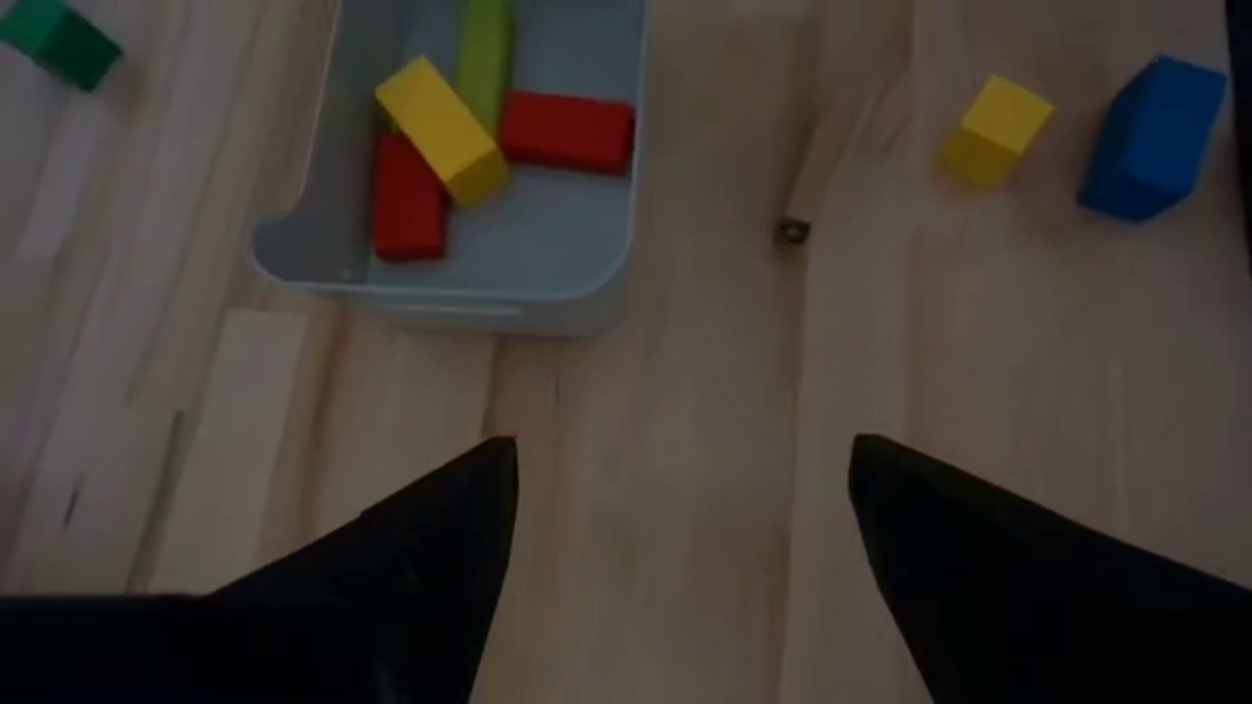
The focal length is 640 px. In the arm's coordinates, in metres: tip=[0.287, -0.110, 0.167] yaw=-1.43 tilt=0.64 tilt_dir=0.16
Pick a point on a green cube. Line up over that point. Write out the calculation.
Green cube: pixel (484, 61)
Going straight down, the gripper lands at: (663, 515)
Error right in the image ≈ -0.084 m
Error up in the image ≈ 0.213 m
Image right, in the arm's axes = (cos(yaw), sin(yaw)) = (cos(-1.43), sin(-1.43)) = (0.140, -0.990)
Image up, in the arm's axes = (-sin(yaw), cos(yaw)) = (0.990, 0.140)
Move = error right × image right + error up × image up = -0.084 × (0.140, -0.990) + 0.213 × (0.990, 0.140) = (0.199, 0.113) m
New position = tip + move = (0.287, -0.110) + (0.199, 0.113) = (0.486, 0.003) m
Distance to move = √(0.199² + 0.113²) = 0.229 m
Lined up to begin with (within 0.02 m)? 0.229 ≥ 0.02, so no
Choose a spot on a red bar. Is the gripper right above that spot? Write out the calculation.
Red bar: pixel (562, 130)
Going straight down, the gripper lands at: (663, 515)
Error right in the image ≈ -0.045 m
Error up in the image ≈ 0.174 m
Image right, in the arm's axes = (cos(yaw), sin(yaw)) = (cos(-1.43), sin(-1.43)) = (0.140, -0.990)
Image up, in the arm's axes = (-sin(yaw), cos(yaw)) = (0.990, 0.140)
Move = error right × image right + error up × image up = -0.045 × (0.140, -0.990) + 0.174 × (0.990, 0.140) = (0.166, 0.069) m
New position = tip + move = (0.287, -0.110) + (0.166, 0.069) = (0.453, -0.041) m
Distance to move = √(0.166² + 0.069²) = 0.180 m
Lined up (within 0.02 m)? 0.180 ≥ 0.02, so no
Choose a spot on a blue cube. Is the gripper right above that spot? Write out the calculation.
Blue cube: pixel (1162, 114)
Going straight down, the gripper lands at: (663, 515)
Error right in the image ≈ 0.218 m
Error up in the image ≈ 0.166 m
Image right, in the arm's axes = (cos(yaw), sin(yaw)) = (cos(-1.43), sin(-1.43)) = (0.140, -0.990)
Image up, in the arm's axes = (-sin(yaw), cos(yaw)) = (0.990, 0.140)
Move = error right × image right + error up × image up = 0.218 × (0.140, -0.990) + 0.166 × (0.990, 0.140) = (0.195, -0.193) m
New position = tip + move = (0.287, -0.110) + (0.195, -0.193) = (0.482, -0.303) m
Distance to move = √(0.195² + (-0.193)²) = 0.274 m
Lined up (within 0.02 m)? 0.274 ≥ 0.02, so no
